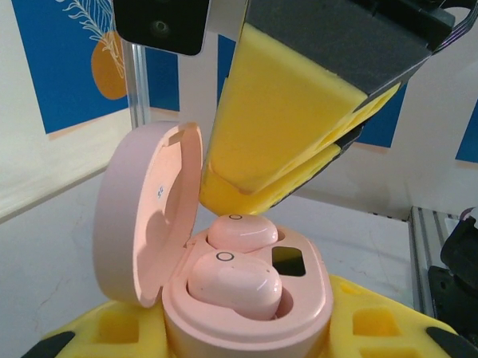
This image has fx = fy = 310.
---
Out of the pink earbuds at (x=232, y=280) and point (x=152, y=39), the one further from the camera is point (x=152, y=39).
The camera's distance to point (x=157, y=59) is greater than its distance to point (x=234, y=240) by 72.3 centimetres.
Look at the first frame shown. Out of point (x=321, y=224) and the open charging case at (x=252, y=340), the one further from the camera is point (x=321, y=224).
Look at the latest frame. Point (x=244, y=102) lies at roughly 7.9 centimetres from the camera.
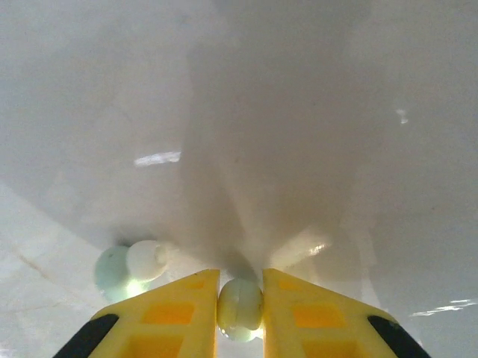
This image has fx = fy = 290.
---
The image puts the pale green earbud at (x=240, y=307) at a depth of 8.2 centimetres.
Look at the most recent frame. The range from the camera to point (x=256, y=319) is 8.2 centimetres.
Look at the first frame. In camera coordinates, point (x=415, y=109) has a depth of 61.8 centimetres.
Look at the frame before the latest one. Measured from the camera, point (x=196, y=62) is 77.1 centimetres away.
